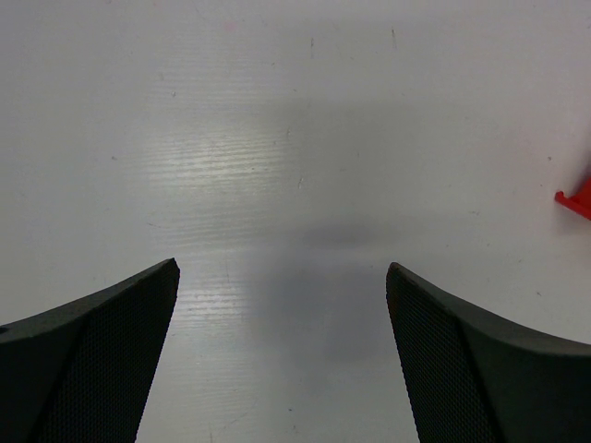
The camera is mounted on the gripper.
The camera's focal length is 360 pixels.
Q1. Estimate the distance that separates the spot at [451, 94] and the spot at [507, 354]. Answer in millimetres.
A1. 271 mm

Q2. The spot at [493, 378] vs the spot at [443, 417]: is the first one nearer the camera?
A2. yes

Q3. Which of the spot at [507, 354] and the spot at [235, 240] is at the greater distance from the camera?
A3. the spot at [235, 240]

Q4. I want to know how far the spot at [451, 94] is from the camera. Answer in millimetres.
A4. 285 mm

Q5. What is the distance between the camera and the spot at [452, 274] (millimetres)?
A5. 294 mm

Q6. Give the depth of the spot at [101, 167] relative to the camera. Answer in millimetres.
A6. 270 mm

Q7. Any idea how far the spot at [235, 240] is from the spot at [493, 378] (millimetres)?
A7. 230 mm

